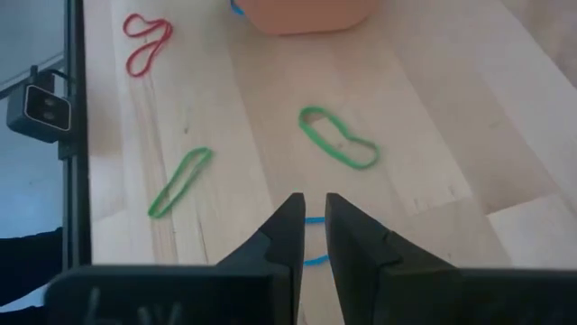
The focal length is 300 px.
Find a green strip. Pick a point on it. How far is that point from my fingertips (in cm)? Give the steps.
Where the fingertips would meet: at (315, 211), depth ≈ 10.9 cm
Green strip: at (311, 109), depth ≈ 25.7 cm
Forward = object depth - fingertip depth = 25.7 - 10.9 = 14.8 cm
Right of the fingertips ≈ 1.1 cm
Down from the fingertips ≈ -6.4 cm
Straight-line distance = √(forward² + right² + down²) = √(14.8² + 1.1² + (-6.4)²) = 16.2 cm
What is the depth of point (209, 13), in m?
0.331
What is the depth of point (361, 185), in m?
0.225
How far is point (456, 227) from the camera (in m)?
0.199
